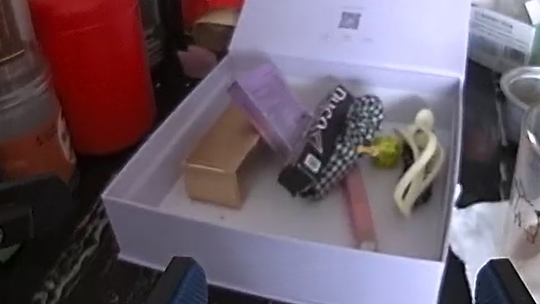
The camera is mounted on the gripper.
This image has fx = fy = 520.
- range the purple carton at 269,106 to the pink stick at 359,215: 11.1cm
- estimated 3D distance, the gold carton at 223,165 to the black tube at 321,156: 7.2cm
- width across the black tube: 4.6cm
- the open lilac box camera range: 30.2cm
